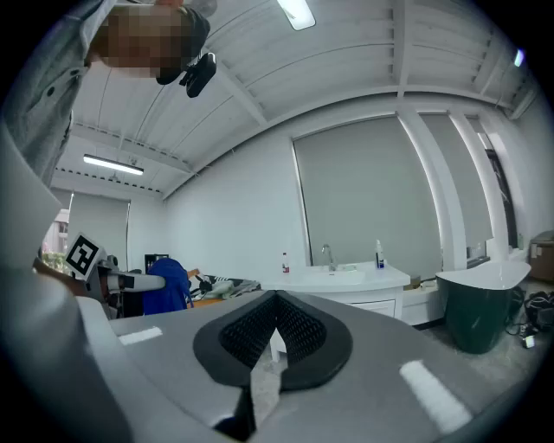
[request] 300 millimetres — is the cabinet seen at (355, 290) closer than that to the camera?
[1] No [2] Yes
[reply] 1
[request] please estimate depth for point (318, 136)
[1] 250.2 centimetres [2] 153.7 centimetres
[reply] 2
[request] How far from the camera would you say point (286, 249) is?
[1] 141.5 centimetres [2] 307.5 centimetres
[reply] 1
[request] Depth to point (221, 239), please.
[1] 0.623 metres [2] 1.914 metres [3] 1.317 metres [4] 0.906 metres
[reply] 2
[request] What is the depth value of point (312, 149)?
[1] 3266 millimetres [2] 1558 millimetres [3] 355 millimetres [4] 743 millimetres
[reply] 2
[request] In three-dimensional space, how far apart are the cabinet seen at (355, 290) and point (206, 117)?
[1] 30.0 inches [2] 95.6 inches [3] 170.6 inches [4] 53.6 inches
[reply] 2
